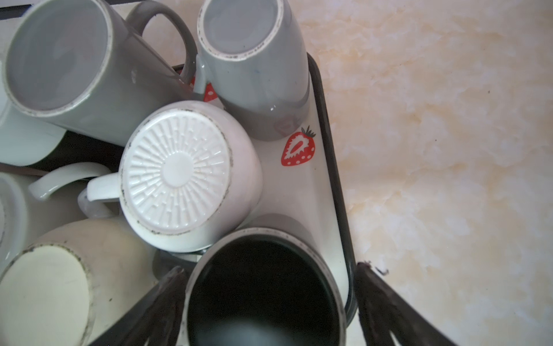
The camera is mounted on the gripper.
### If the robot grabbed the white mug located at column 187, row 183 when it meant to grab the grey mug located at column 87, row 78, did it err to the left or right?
right

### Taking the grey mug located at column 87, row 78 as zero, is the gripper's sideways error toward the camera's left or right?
right

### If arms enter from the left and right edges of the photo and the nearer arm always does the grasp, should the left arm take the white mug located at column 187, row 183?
yes

